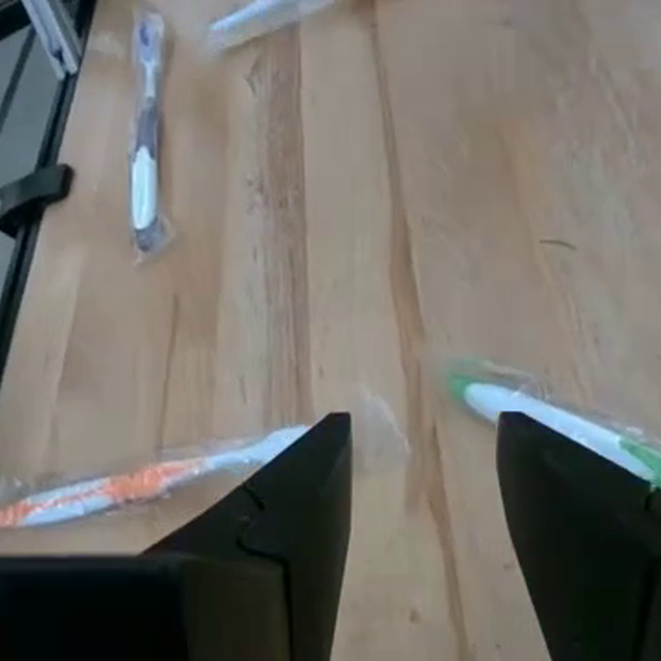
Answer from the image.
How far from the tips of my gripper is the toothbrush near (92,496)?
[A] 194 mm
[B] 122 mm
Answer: A
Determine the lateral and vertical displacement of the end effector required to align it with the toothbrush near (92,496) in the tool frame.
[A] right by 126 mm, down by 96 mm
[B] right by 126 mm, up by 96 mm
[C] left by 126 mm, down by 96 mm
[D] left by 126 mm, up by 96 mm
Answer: C
